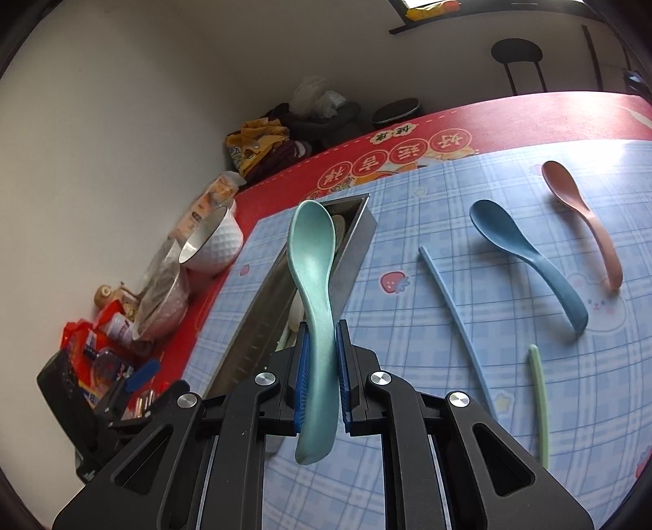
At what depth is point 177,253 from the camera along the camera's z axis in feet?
1.88

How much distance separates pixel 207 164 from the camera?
0.85 metres

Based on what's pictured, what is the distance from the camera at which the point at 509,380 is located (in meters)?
0.12

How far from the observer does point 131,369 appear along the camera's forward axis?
43.4 centimetres

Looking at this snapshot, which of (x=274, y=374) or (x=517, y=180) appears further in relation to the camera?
(x=517, y=180)

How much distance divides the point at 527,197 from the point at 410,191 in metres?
0.15

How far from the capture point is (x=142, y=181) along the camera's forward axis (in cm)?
64.4

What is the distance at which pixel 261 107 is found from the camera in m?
1.10

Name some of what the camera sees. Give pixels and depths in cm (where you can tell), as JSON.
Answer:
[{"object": "steel utensil tray", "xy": [350, 268], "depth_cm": 24.4}, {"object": "green chopstick", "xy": [540, 391]}, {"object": "green spoon", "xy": [311, 261], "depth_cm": 14.0}, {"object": "blue chopstick", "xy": [451, 302], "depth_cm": 17.7}, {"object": "pink spoon", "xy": [582, 212]}, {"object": "blue spoon", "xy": [525, 248], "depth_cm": 15.0}]

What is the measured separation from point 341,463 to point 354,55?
1.28m

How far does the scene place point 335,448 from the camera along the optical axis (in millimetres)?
160

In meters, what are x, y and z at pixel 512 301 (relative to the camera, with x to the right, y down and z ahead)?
(0.144, 0.023, 0.149)

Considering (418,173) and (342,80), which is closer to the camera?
(418,173)

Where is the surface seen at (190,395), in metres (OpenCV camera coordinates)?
(-0.042, 0.040, 0.066)

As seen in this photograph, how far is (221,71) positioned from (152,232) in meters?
0.90

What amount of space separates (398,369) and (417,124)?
43.9 cm

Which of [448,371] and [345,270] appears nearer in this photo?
[448,371]

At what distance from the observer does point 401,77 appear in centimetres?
83.0
